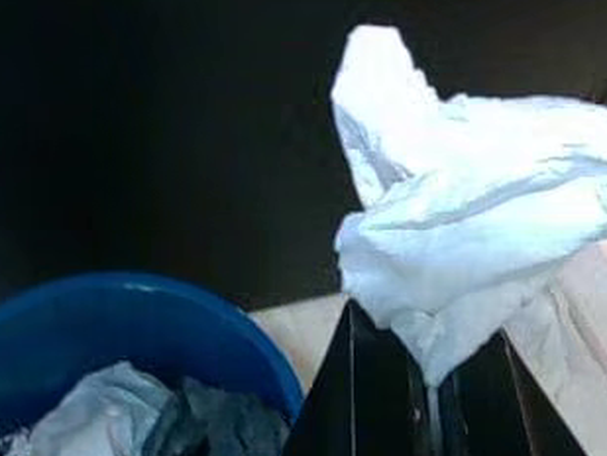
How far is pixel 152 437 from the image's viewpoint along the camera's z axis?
0.696 meters

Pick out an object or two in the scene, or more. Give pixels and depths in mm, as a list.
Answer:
- crumpled white tissue (472, 201): 76 mm

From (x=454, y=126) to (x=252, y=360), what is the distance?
60.5 centimetres

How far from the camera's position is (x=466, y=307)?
0.080 m

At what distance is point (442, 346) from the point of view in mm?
81

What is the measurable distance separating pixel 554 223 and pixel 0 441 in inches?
27.80

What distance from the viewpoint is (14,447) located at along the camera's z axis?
0.704 metres

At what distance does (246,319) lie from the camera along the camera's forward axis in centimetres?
66.6

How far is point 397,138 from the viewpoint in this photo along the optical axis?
0.085m

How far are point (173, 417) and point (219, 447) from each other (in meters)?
0.059

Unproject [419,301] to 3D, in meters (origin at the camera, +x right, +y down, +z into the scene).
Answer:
(0.012, 0.007, 0.082)

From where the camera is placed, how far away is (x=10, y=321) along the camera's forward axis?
25.65 inches

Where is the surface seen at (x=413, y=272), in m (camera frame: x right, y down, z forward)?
(0.011, 0.004, 0.080)

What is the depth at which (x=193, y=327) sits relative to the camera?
70.4cm
